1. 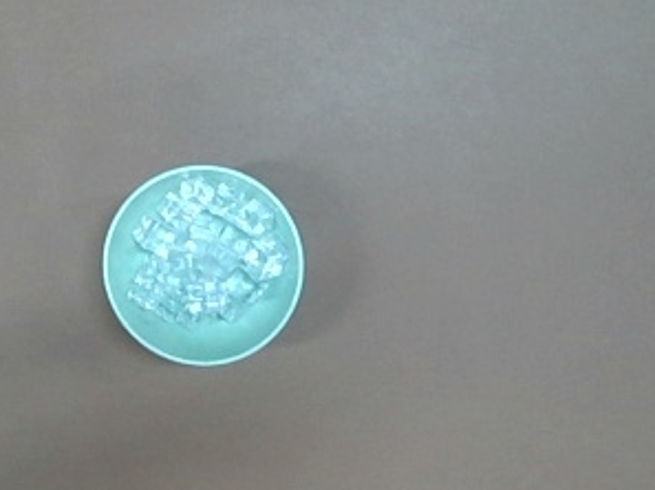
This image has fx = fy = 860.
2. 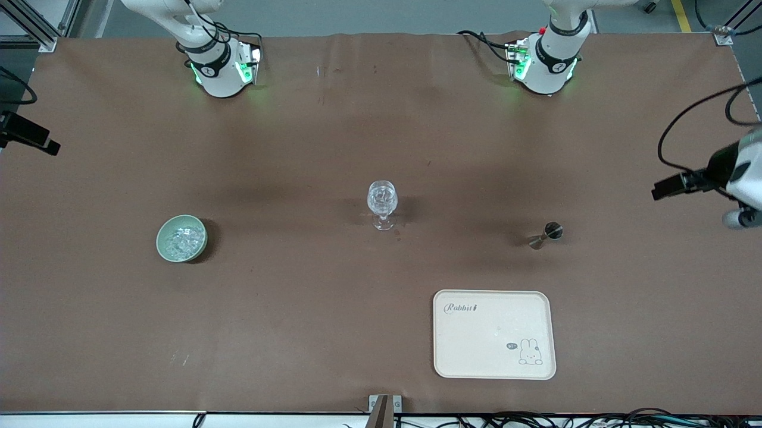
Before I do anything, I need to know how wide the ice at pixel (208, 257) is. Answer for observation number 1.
roughly 10.9 cm
